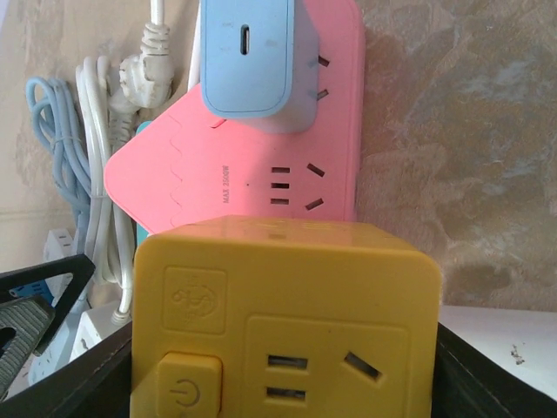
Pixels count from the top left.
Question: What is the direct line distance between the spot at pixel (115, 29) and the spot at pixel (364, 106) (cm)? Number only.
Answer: 24.0

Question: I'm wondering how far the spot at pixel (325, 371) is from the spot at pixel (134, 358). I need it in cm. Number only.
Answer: 3.9

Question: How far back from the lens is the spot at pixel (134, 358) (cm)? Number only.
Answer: 6.9

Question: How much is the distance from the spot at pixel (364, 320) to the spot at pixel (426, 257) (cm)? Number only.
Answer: 1.6

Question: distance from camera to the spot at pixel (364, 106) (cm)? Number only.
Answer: 15.3

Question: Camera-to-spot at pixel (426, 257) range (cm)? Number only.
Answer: 6.2

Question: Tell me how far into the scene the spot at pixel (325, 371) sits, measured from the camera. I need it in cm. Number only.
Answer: 6.3

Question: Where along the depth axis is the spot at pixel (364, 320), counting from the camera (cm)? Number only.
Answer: 6.2

